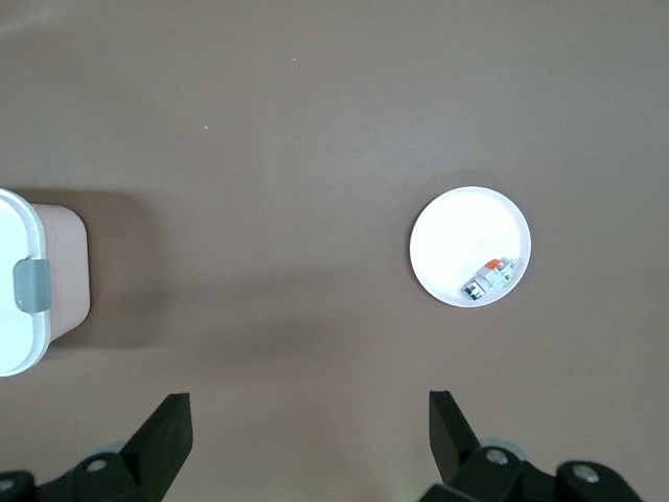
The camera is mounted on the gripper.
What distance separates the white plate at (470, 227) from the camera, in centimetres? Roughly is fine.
Maybe 62 centimetres.
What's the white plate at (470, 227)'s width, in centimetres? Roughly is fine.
Probably around 18 centimetres.
